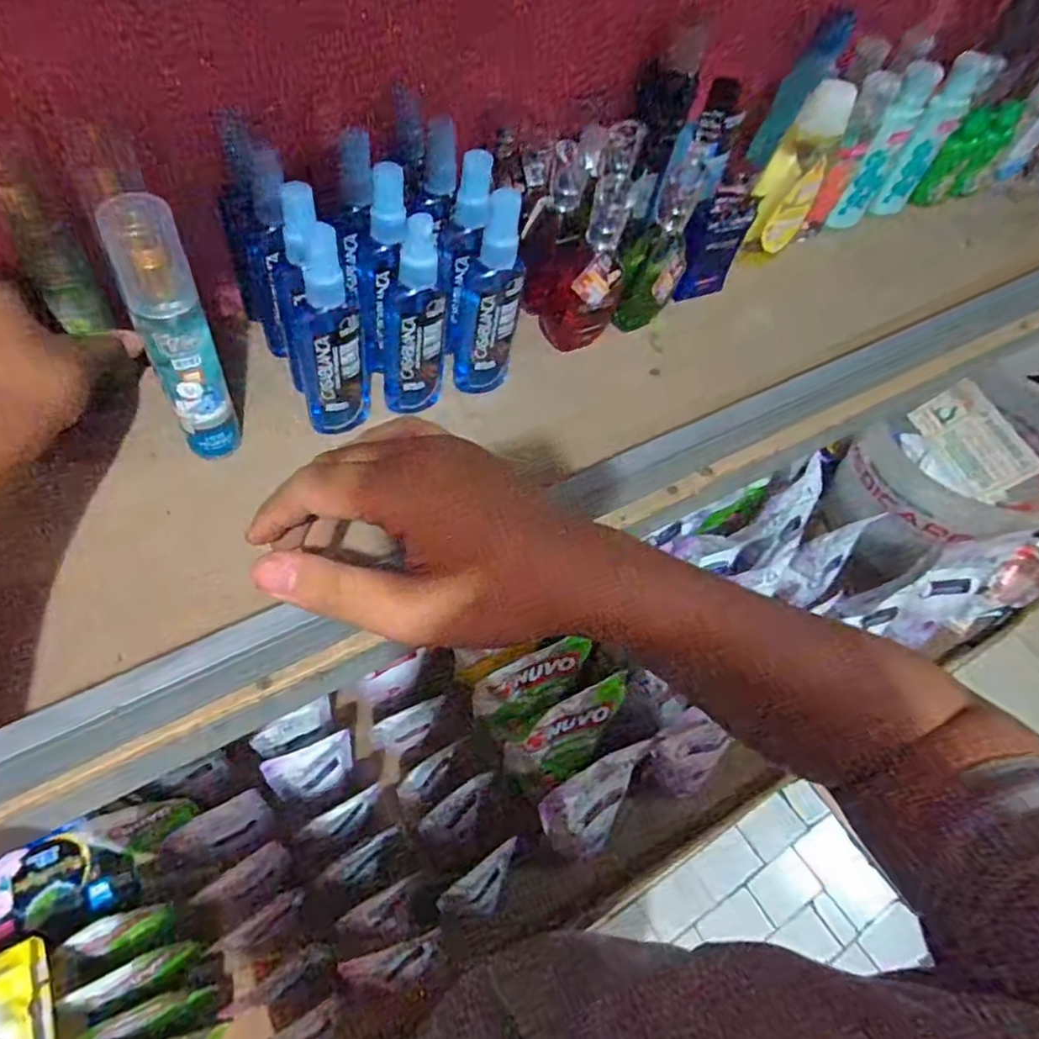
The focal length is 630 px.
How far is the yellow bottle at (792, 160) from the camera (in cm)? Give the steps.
Edge pixels: (834, 77), (753, 262)
Actual span ≈ 17.8 cm
Span in the image = sqrt((834 - 753)^2 + (262 - 77)^2) = 202 px
Depth = focal length * actual span / span in the image = 630 * 17.8 / 202 = 55.5 cm
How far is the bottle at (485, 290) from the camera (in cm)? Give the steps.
Edge pixels: (512, 188), (472, 394)
Actual span ≈ 14.7 cm
Span in the image = sqrt((512 - 472)^2 + (394 - 188)^2) = 210 px
Depth = focal length * actual span / span in the image = 630 * 14.7 / 210 = 44.1 cm
